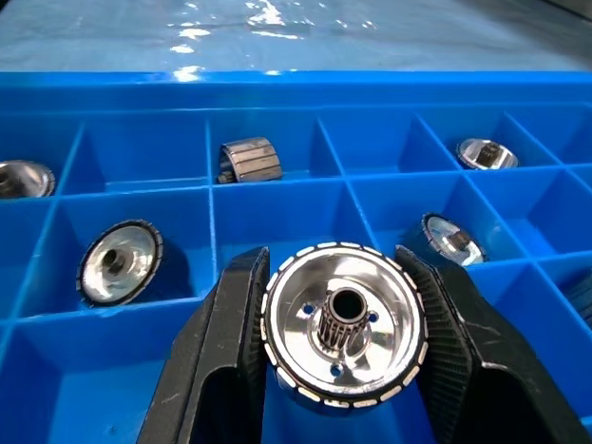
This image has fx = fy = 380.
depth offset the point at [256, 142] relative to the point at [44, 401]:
57 millimeters
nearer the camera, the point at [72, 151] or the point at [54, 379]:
The point at [54, 379]
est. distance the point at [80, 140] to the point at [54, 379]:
90 millimeters
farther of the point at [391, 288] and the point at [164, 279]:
The point at [164, 279]
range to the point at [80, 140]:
147 millimeters
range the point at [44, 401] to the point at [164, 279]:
49 millimeters
